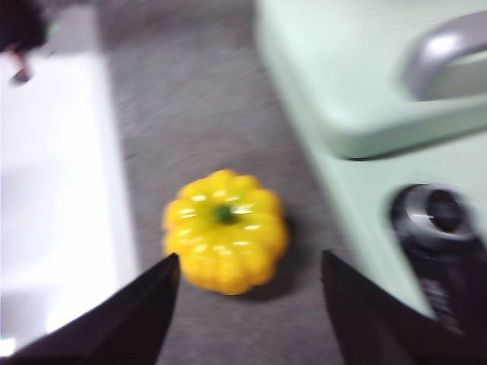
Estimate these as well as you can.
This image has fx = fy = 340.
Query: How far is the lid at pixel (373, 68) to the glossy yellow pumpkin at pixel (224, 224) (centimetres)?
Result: roughly 13.6 centimetres
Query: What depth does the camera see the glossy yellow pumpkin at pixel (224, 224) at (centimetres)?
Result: roughly 21.6 centimetres
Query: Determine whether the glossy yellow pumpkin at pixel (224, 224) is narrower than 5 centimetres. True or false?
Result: false
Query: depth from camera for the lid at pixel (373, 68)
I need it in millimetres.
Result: roughly 216 millimetres
